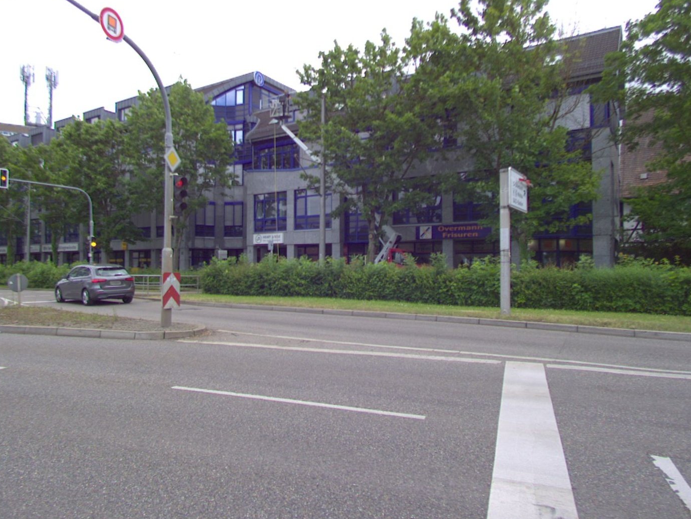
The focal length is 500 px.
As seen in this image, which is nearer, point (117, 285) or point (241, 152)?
point (117, 285)

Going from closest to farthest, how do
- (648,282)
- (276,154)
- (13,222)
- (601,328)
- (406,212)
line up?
(601,328) → (648,282) → (406,212) → (276,154) → (13,222)

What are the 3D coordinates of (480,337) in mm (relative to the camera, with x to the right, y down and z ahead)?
(2519, 1424, 9643)

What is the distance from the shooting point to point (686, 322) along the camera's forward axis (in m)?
11.5

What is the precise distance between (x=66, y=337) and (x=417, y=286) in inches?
462

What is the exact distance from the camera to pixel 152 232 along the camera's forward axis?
42.3 meters

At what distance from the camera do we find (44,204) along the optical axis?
137 feet

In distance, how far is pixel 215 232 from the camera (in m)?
42.0

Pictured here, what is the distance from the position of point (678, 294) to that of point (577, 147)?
13565 millimetres

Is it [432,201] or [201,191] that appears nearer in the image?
[432,201]

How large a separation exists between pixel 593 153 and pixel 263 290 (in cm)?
1752

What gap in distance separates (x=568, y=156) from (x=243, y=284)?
50.8ft

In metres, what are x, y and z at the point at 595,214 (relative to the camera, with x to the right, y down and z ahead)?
(12.64, -2.24, 26.43)

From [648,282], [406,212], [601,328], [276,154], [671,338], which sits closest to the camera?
[671,338]

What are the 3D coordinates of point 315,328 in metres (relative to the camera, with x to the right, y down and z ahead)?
(-0.70, 1.51, 11.22)

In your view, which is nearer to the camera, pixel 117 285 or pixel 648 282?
pixel 648 282

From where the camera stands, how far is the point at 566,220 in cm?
2631

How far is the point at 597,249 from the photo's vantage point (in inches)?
988

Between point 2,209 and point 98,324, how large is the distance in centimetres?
4755

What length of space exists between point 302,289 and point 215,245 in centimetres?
2328

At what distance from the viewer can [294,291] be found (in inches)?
828

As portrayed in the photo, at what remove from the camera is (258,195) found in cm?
3626

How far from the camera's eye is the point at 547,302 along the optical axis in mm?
16163
